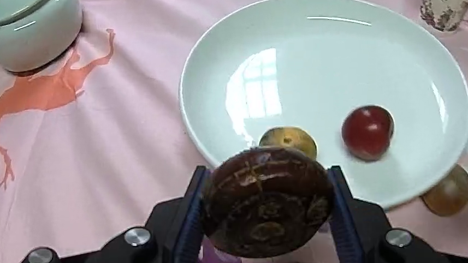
### In this image, is the red fruit at (368,132) narrower than 18 mm? True or false?
false

### Depth of the lidded white jar at (33,29) from the viewer, in millimeters?
Roughly 307 mm.

### Which of the dark brown round fruit at (267,204) and the red fruit at (368,132) is the camera farther from?
Probably the red fruit.

